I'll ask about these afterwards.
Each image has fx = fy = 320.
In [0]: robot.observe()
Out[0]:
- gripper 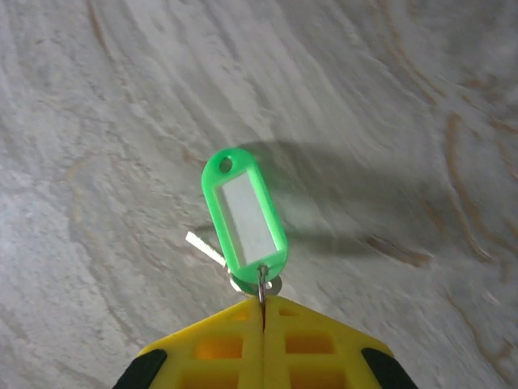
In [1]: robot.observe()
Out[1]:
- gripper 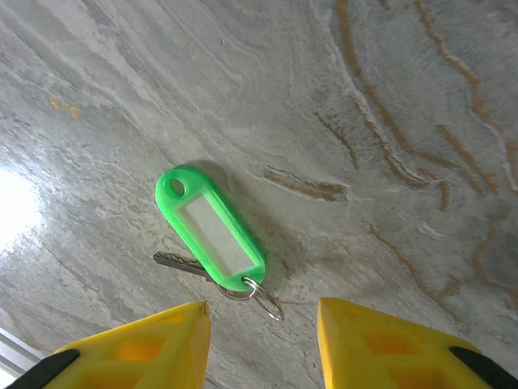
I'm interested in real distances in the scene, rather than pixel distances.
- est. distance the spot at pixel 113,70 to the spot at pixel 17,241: 0.104 m
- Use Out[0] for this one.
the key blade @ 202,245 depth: 0.123 m
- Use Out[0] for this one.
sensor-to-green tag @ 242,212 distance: 0.106 m
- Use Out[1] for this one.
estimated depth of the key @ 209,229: 0.105 m
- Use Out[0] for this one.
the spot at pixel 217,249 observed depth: 0.123 m
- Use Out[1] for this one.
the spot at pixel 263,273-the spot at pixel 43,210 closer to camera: the spot at pixel 263,273
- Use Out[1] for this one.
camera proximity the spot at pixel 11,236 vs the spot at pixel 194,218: the spot at pixel 194,218
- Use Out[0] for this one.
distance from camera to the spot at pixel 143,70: 0.116 m
